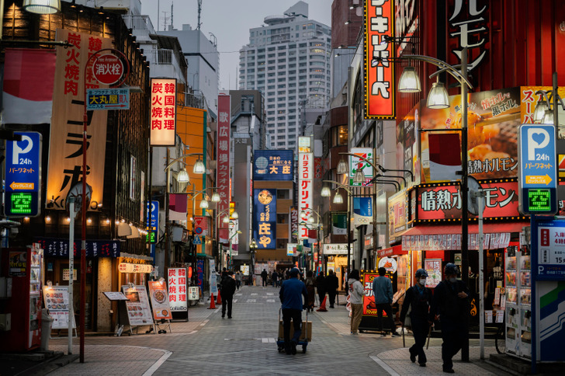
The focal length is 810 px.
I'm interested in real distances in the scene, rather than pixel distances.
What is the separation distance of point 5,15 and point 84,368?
14174 mm

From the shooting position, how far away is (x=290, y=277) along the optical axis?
18.5 metres

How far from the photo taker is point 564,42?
2483 cm

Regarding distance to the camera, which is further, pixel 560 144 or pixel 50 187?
pixel 50 187

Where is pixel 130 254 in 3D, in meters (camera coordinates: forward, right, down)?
(29.16, -5.47, 2.39)

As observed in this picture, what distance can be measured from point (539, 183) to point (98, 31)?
53.9ft

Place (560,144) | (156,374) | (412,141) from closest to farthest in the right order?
1. (156,374)
2. (560,144)
3. (412,141)

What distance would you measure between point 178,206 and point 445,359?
27.0m

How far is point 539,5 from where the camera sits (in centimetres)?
2520

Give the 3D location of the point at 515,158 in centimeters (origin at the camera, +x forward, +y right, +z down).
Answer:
(2452, 707, -88)

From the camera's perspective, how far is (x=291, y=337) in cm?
1802

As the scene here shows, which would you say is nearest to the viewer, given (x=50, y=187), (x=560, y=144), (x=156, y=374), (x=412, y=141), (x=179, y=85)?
(x=156, y=374)

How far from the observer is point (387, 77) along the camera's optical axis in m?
33.1

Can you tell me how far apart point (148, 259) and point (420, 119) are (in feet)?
44.0

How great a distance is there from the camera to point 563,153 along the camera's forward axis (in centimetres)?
1883

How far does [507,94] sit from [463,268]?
9574 millimetres

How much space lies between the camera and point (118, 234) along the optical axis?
2648 centimetres

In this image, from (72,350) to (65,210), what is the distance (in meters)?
7.38

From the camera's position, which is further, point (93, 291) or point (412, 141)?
point (412, 141)

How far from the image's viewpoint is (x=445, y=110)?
26.6 meters

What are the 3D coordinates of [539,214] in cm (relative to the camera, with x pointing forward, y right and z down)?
(1451, 461, 47)

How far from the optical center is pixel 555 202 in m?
14.4

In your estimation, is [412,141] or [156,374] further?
[412,141]
